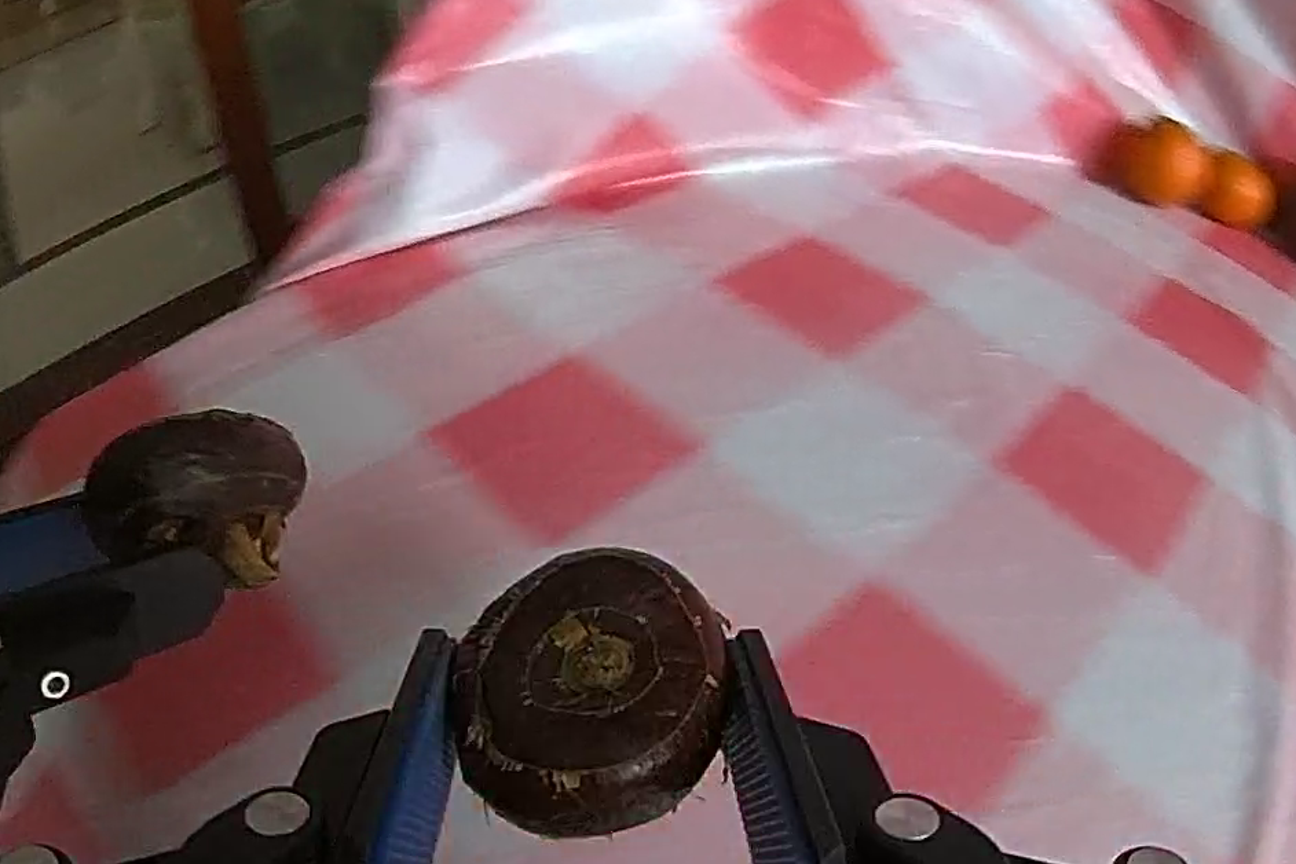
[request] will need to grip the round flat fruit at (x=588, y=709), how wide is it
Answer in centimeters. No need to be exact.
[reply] 4
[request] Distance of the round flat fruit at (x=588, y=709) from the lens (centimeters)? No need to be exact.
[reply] 10
